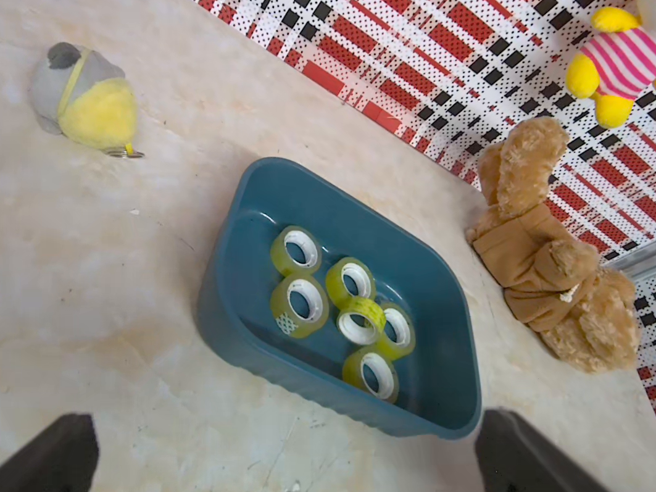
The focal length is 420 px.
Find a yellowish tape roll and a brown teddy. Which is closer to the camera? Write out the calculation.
Yellowish tape roll: at (355, 368), depth ≈ 35.1 cm
Brown teddy: at (569, 297), depth ≈ 48.9 cm
Comparison: 35.1 < 48.9
Closer: yellowish tape roll
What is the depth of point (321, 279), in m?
0.40
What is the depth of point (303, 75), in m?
0.64
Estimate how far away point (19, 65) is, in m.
0.34
